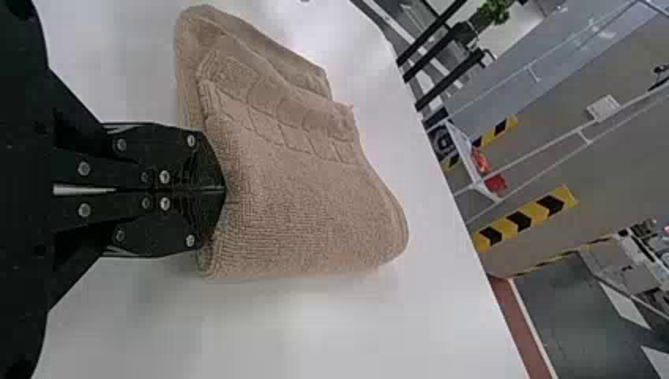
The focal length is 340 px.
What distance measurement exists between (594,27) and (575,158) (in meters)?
0.81

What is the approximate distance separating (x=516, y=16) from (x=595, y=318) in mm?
7593

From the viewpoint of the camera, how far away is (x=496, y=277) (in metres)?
2.68

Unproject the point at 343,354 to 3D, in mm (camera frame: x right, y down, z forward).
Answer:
(2, 119, 243)

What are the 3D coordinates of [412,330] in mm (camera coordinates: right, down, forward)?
(65, 128, 305)

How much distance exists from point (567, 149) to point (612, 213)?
1.816ft

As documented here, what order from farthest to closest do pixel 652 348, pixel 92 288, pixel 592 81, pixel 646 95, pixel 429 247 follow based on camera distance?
1. pixel 652 348
2. pixel 592 81
3. pixel 646 95
4. pixel 429 247
5. pixel 92 288

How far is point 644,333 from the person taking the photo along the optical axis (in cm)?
544.1

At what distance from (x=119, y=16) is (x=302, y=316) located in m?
0.30

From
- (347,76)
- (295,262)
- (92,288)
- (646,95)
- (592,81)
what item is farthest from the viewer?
(592,81)

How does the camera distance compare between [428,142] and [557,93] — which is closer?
[428,142]

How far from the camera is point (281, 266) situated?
23.3 centimetres

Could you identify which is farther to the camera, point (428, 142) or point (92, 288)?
point (428, 142)

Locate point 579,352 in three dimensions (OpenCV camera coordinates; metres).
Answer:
(2.158, 1.482, 3.050)

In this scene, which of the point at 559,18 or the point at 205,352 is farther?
the point at 559,18

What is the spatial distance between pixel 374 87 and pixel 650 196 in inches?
86.98

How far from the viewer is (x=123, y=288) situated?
0.18 meters

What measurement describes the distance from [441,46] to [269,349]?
8.028ft

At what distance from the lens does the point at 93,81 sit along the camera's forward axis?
24.4cm

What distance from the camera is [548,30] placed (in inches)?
90.59

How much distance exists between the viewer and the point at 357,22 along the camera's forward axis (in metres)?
0.75

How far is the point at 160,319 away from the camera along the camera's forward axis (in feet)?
0.59

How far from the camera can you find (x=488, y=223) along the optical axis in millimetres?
2144
